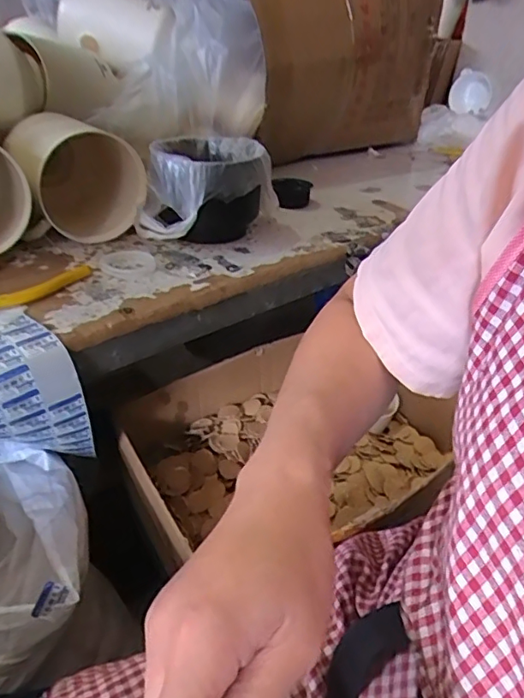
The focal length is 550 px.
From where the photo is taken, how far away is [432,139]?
134.3 cm

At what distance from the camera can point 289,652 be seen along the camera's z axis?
207 mm

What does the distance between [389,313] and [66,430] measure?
1.139 ft

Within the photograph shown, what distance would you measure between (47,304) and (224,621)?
1.432 feet

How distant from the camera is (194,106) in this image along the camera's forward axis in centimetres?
85.9

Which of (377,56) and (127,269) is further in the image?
(377,56)

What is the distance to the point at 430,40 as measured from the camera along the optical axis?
1.121 metres

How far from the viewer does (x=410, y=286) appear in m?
0.345

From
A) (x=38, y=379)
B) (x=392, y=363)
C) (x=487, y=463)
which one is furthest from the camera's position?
(x=38, y=379)

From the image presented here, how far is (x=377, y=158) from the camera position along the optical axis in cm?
121.1

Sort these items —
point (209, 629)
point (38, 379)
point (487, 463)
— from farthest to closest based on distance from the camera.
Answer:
1. point (38, 379)
2. point (487, 463)
3. point (209, 629)

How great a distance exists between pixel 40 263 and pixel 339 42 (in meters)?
0.669

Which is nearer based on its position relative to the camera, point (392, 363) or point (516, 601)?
point (516, 601)

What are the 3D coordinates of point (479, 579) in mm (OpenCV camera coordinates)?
(92, 98, 232)

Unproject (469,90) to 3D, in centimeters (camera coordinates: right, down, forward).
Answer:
(54.2, -67.6, 142.6)

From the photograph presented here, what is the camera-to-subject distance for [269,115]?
924 millimetres

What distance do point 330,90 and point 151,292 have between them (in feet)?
2.028

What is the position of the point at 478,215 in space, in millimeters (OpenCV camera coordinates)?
(114, -70, 287)

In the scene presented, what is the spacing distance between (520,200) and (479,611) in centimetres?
18.2

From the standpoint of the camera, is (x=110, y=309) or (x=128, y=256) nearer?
(x=110, y=309)

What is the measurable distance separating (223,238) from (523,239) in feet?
1.633

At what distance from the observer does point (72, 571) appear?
0.510 meters

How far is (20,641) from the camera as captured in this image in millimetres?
478
